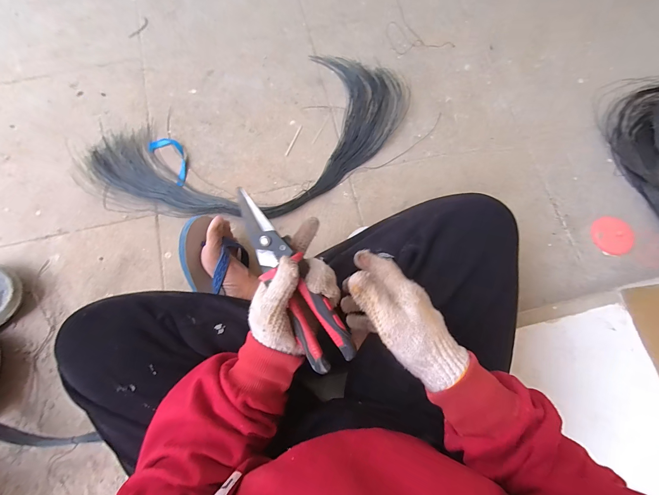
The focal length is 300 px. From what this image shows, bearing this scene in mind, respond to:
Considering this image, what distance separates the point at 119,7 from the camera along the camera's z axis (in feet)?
2.403

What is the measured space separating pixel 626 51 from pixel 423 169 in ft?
1.795

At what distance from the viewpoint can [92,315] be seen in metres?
0.399

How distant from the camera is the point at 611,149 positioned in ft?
2.033

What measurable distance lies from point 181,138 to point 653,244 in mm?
967

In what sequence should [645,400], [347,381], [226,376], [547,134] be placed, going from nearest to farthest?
[226,376] → [347,381] → [645,400] → [547,134]

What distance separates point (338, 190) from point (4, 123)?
2.560 feet

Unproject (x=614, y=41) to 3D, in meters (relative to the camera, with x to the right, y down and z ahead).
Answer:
(0.649, -0.469, 0.676)

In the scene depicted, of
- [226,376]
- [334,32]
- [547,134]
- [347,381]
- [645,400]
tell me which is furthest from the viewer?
[334,32]

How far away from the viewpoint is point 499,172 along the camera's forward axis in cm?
61.6

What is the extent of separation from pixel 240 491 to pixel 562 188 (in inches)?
29.06

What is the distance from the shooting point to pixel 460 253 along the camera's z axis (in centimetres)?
35.0

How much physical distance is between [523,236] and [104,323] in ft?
2.375

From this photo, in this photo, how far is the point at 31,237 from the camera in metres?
0.622

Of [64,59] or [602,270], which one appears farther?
[64,59]

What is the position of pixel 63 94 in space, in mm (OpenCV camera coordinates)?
(-602, -346, 673)

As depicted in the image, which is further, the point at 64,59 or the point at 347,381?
the point at 64,59

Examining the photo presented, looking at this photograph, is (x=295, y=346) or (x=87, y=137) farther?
(x=87, y=137)

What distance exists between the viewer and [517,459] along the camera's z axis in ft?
0.773

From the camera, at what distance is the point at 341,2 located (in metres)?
0.727

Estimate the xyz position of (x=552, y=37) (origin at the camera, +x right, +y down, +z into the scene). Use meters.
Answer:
(0.520, -0.489, 0.691)

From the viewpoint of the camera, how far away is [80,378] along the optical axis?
0.386m

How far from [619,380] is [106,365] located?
808 mm
